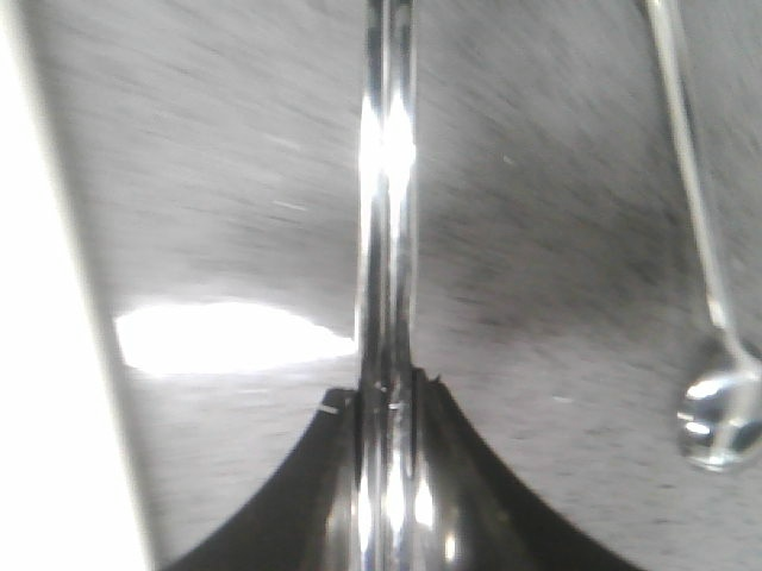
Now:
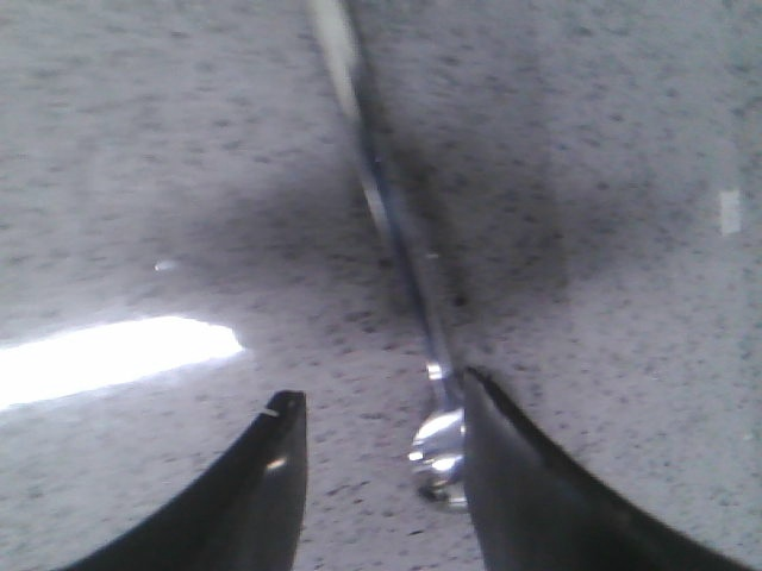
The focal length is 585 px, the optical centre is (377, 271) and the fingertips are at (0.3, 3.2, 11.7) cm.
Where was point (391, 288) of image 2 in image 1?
[674, 244]
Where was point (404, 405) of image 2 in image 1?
[674, 360]
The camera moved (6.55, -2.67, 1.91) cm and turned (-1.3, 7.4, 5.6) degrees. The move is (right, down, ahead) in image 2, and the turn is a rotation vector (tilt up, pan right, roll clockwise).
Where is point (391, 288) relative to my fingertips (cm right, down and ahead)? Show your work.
In image 1: (674, 244)
Lens distortion: small
Without the rotation = (674, 244) rotated by (1.3, -7.4, -5.6) degrees = (581, 209)
Disparity in x = 581 − 391 = 190 px
Pixels from centre = 581 − 377 = 204 px
Depth = (focal length × move right − pixels from centre × move ahead) / disparity = (585 × 6.55 − 204 × 1.91) / 190 = (3831.75 − 389.64) / 190 = 3442.11 / 190 = 18.1 cm
Right of the camera = (x − centre x) × depth / focal length = (391 − 377) × 18.1 / 585 = 0.4 cm
Down from the camera = (y − centre y) × depth / focal length = (288 − 271) × 18.1 / 585 = 0.5 cm
From the fingertips = (right, down, depth) − fingertips = (0.4, 0.5, 18.1) − (0.3, 3.2, 11.7) = (0.1, -2.7, 6.4) cm
Between the fingers? no
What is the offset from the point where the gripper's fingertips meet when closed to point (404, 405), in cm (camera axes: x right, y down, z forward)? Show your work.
In image 1: (674, 360)
Lens distortion: small
Without the rotation = (674, 360) rotated by (1.3, -7.4, -5.6) degrees = (590, 318)
Disparity in x = 590 − 404 = 186 px
Pixels from centre = 590 − 377 = 213 px
Depth = (focal length × move right − pixels from centre × move ahead) / disparity = (585 × 6.55 − 213 × 1.91) / 186 = (3831.75 − 406.83) / 186 = 3424.92 / 186 = 18.4 cm
Right of the camera = (x − centre x) × depth / focal length = (404 − 377) × 18.4 / 585 = 0.8 cm
Down from the camera = (y − centre y) × depth / focal length = (405 − 271) × 18.4 / 585 = 4.2 cm
From the fingertips = (right, down, depth) − fingertips = (0.8, 4.2, 18.4) − (0.3, 3.2, 11.7) = (0.5, 1.0, 6.7) cm
Between the fingers? no
